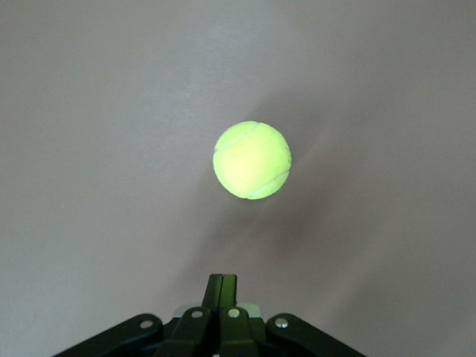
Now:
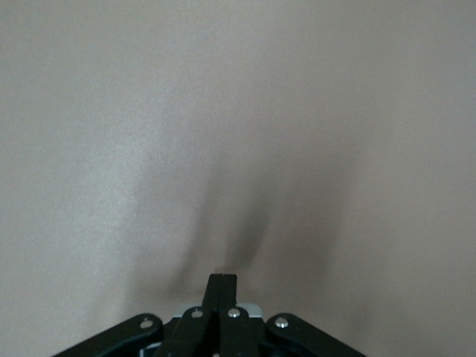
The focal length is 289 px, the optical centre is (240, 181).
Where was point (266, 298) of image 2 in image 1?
[367, 54]
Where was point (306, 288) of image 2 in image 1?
[394, 59]
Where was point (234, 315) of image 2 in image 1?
on the gripper
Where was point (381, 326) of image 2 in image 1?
[430, 104]
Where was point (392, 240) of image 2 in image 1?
[463, 50]
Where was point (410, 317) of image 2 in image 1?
[451, 106]
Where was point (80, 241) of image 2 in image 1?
out of view
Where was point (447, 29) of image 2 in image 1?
out of view
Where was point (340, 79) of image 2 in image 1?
out of view
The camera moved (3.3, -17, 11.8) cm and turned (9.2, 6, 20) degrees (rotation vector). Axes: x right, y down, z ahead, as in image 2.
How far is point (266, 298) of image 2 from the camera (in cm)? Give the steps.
Match in image 1: (367, 54)
Lens distortion: small
With the camera's turn undone = (367, 54) rotated by (-9.2, -6, -20) degrees = (288, 81)
Parallax in y = 81 - 298 = -217 px
Pixels from centre = 81 - 181 = -100 px
Depth = (focal length * move down - pixels from centre * move ahead) / parallax = (289 * (-17) - (-100) * 11.8) / (-217) = (-4913 - (-1180)) / (-217) = -3733 / (-217) = 17.2 cm
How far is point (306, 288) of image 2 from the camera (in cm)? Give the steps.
Match in image 1: (394, 59)
Lens distortion: small
With the camera's turn undone = (394, 59) rotated by (-9.2, -6, -20) degrees = (312, 78)
Parallax in y = 78 - 288 = -210 px
Pixels from centre = 78 - 181 = -103 px
Depth = (focal length * move down - pixels from centre * move ahead) / parallax = (289 * (-17) - (-103) * 11.8) / (-210) = (-4913 - (-1215.4)) / (-210) = -3697.6 / (-210) = 17.6 cm
